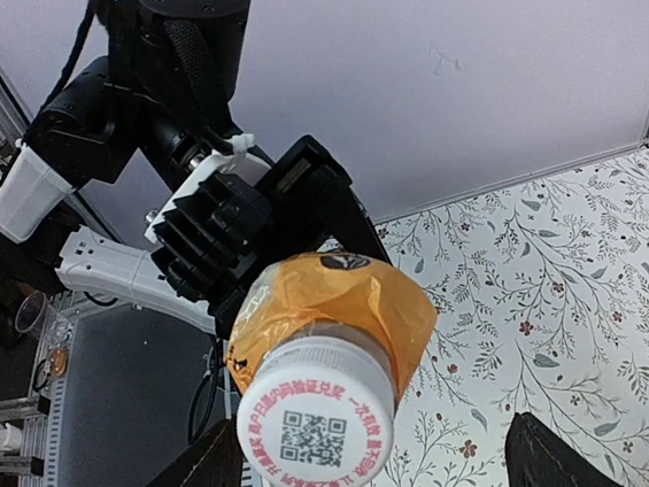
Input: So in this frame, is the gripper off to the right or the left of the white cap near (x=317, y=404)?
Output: right
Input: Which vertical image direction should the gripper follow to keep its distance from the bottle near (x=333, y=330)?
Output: down
